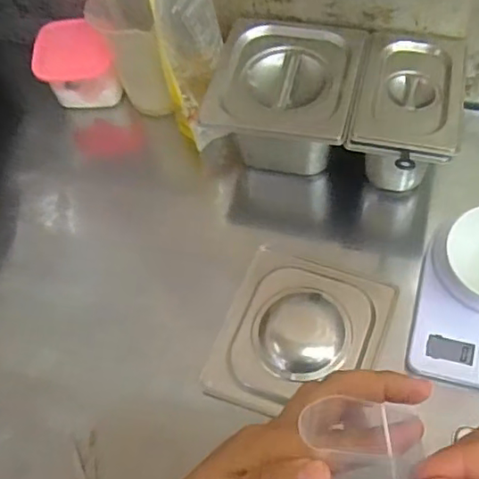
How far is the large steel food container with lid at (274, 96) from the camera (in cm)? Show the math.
Edge pixels: (296, 21), (262, 170)
Physical size ≈ 18.2 cm
Apparent size = √((296 - 262)² + (170 - 21)²) = 153 px
Focal length ≈ 580 px
Distance from the camera = focal length × physical size / apparent size = 580 × 18.2 / 153 = 69.0 cm
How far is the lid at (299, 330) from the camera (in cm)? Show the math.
Edge pixels: (320, 264), (268, 416)
Physical size ≈ 16.9 cm
Apparent size = √((320 - 268)² + (416 - 264)²) = 161 px
Distance from the camera = focal length × physical size / apparent size = 580 × 16.9 / 161 = 60.9 cm
